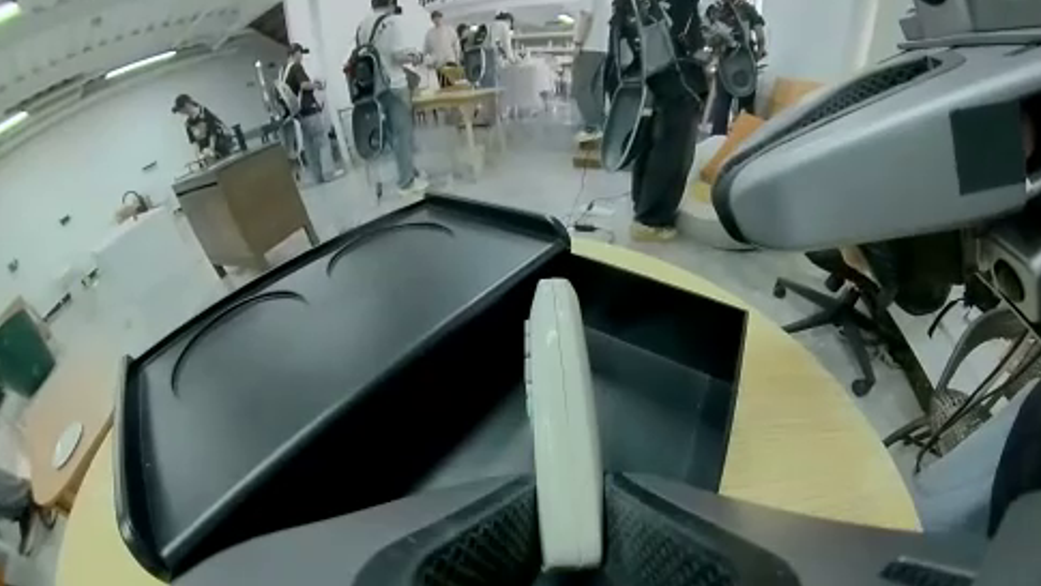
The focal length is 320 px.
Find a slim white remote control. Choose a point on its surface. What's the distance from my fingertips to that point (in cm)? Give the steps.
Where the fingertips would meet: at (590, 469), depth ~ 11.0 cm
Slim white remote control: at (563, 415), depth ~ 10.5 cm
Ahead = object depth - fingertip depth = 10.5 - 11.0 = -0.5 cm
Right of the fingertips ~ -0.9 cm
Down from the fingertips ~ -2.2 cm
Total distance = sqrt(ahead**2 + right**2 + down**2) = sqrt((-0.5)**2 + (-0.9)**2 + (-2.2)**2) = 2.4 cm
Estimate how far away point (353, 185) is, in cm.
279.7
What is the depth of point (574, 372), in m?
0.113
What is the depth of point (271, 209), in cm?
147.2
